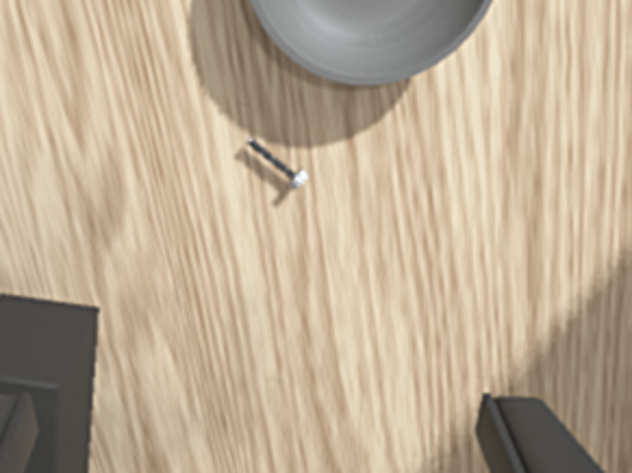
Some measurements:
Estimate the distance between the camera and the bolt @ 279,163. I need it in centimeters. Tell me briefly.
Roughly 29.6 centimetres from the viewpoint.

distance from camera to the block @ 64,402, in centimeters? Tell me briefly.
The camera is 27.5 centimetres from the block @ 64,402.

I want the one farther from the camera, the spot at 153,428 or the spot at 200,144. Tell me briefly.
The spot at 153,428 is further.

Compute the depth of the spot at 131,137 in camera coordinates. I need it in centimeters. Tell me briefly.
The spot at 131,137 sits about 29.4 centimetres away.

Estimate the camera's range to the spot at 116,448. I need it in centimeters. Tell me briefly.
Somewhere near 35.8 centimetres.

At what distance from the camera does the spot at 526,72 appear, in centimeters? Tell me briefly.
About 29.5 centimetres from the camera.

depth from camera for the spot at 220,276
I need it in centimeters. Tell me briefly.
32.3 centimetres or so.

